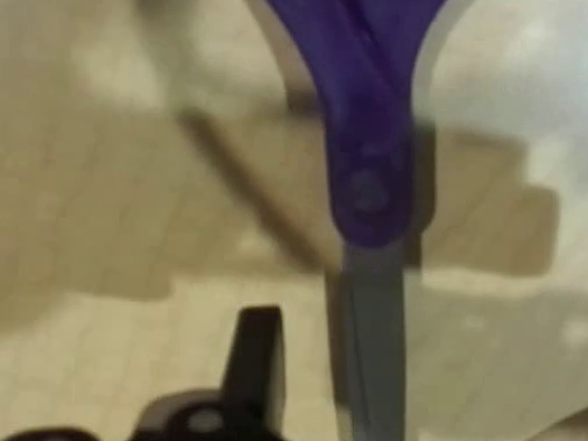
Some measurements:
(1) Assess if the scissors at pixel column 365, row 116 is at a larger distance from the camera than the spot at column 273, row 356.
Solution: yes
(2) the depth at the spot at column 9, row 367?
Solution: In this image, the depth of the spot at column 9, row 367 is roughly 20.3 cm.
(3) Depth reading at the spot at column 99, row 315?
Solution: Along the camera's viewing axis, the spot at column 99, row 315 is 20.0 cm out.
